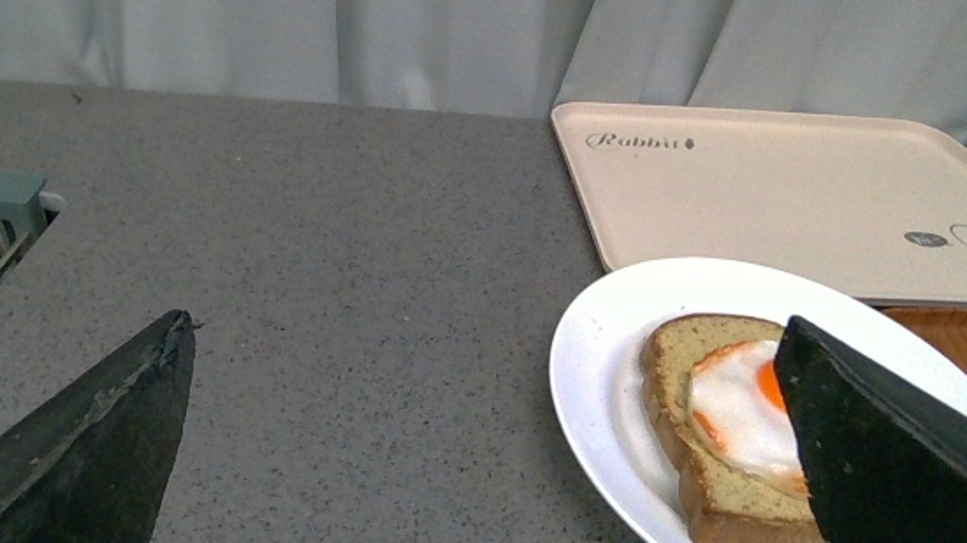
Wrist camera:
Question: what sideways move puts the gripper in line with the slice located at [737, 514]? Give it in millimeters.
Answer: 122mm to the right

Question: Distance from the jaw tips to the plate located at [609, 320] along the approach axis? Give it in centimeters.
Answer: ~23.4cm

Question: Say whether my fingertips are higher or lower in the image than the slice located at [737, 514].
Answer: higher

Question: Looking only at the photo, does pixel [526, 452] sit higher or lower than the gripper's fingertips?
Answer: lower

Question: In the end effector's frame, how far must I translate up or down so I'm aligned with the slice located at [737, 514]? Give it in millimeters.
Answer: 185mm down

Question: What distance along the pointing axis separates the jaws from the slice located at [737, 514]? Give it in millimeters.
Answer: ~105mm

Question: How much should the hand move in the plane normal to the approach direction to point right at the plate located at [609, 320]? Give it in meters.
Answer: 0.101m to the right, 0.189m down

